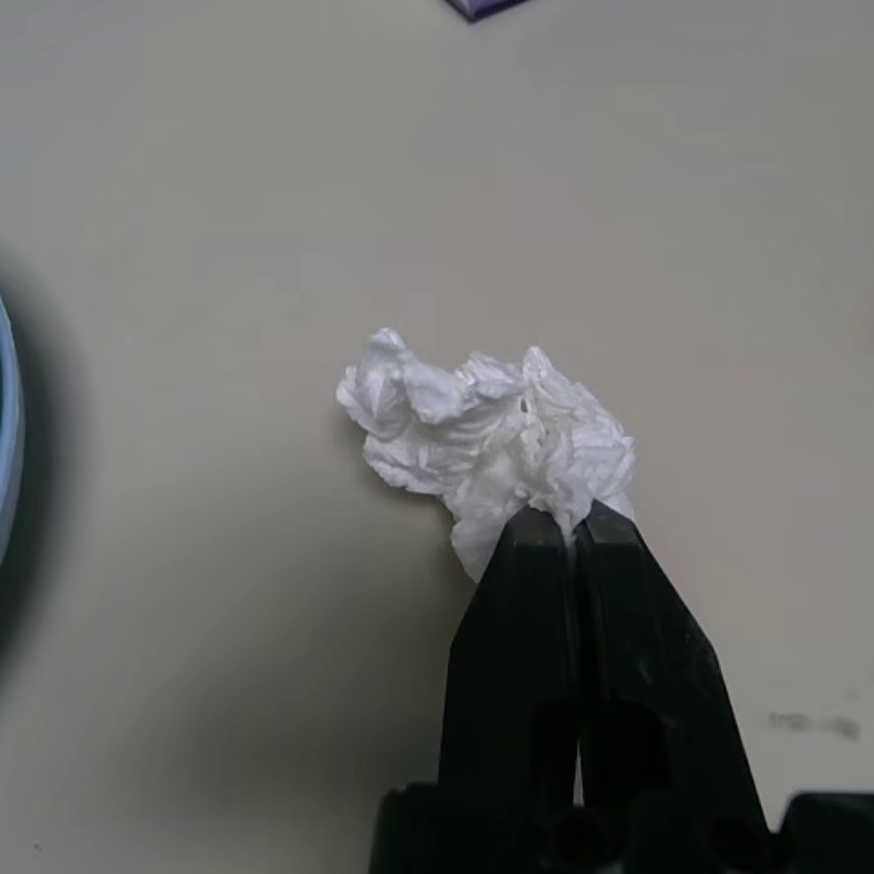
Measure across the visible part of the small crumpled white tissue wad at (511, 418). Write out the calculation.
Real span ≈ 3.2 cm
Edge pixels: (428, 495), (561, 373)
Span in the image = √((561 − 428)² + (495 − 373)²) = 180 px
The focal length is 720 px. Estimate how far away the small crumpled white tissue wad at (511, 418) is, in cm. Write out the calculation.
Depth = focal length × real span ÷ span in the image = 720 × 3.2 ÷ 180 = 12.8 cm
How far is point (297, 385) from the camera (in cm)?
16.5
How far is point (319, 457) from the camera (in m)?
0.156
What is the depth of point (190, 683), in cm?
13.4
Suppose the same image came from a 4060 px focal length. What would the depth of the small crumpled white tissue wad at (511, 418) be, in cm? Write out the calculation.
Depth = focal length × real span ÷ span in the image = 4060 × 3.2 ÷ 180 = 72.2 cm
